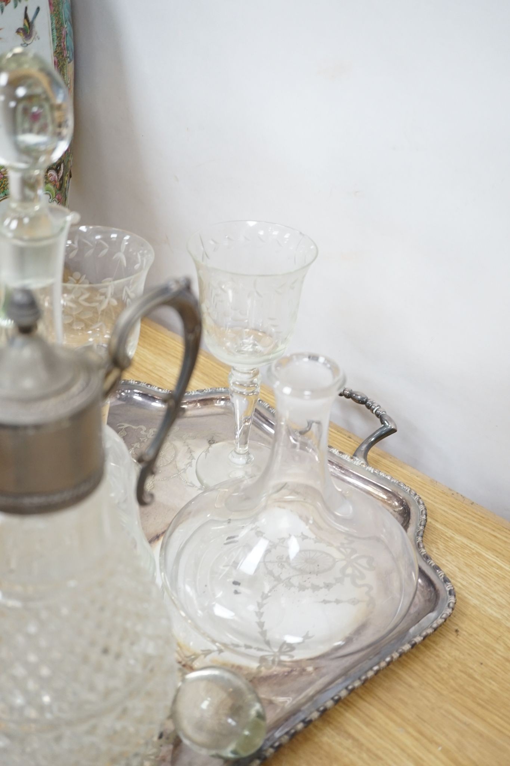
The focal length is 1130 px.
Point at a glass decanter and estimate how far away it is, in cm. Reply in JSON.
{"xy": [288, 547], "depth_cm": 65.3}
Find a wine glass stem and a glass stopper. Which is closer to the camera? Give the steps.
Wine glass stem: at (243, 409), depth ≈ 79.8 cm
Glass stopper: at (219, 714), depth ≈ 59.3 cm
Depths: 59.3 < 79.8
Closer: glass stopper
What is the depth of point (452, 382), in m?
0.860
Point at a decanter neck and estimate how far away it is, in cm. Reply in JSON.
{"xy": [303, 423], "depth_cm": 62.9}
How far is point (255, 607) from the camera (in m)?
0.641
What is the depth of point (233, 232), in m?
0.789
